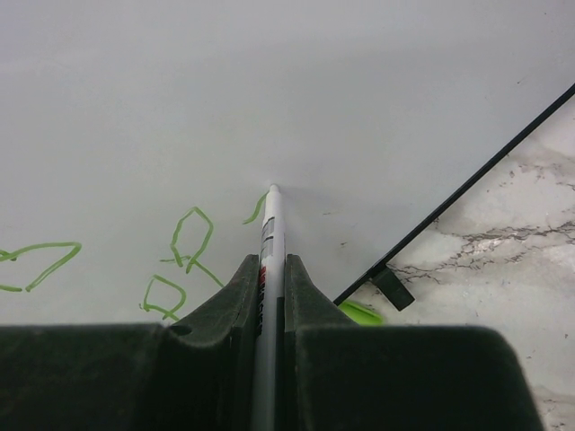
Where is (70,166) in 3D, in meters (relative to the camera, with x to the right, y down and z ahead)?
(-0.099, -0.023, 0.158)

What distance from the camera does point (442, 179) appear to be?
21.2 cm

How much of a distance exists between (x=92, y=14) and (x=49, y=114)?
0.046 metres

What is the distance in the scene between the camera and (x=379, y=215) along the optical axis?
21.1cm

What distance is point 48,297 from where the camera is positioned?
180 millimetres

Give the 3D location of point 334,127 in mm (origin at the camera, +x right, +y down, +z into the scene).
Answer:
(23, -46, 181)

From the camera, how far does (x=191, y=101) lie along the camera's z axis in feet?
0.529

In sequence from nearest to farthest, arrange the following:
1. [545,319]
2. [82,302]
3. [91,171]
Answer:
[91,171] < [82,302] < [545,319]

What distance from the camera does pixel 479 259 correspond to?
0.742 feet

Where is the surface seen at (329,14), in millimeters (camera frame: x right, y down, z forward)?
(18, -94, 163)

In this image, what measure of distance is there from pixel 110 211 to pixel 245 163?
69 millimetres

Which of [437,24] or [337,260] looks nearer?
[437,24]

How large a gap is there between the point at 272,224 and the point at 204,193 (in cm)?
4.7

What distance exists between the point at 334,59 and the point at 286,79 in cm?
2.5

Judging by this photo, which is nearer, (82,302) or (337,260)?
(82,302)

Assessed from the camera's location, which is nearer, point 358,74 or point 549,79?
point 358,74

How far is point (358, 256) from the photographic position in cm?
22.0

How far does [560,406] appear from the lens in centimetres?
20.2

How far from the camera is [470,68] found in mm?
185

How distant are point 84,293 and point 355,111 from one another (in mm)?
170

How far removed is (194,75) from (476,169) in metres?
0.171

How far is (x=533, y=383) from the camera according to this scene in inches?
8.16

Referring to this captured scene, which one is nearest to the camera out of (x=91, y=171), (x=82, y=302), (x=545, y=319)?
(x=91, y=171)
